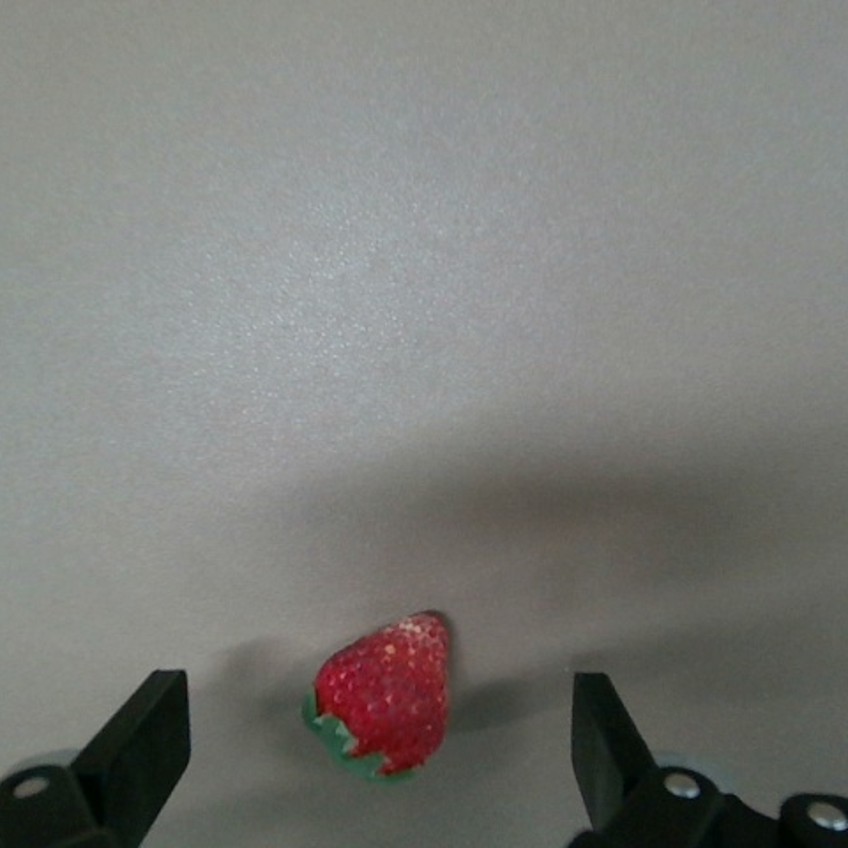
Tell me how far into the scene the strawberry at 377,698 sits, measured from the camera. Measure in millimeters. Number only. 142
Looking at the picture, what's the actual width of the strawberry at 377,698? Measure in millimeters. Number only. 36
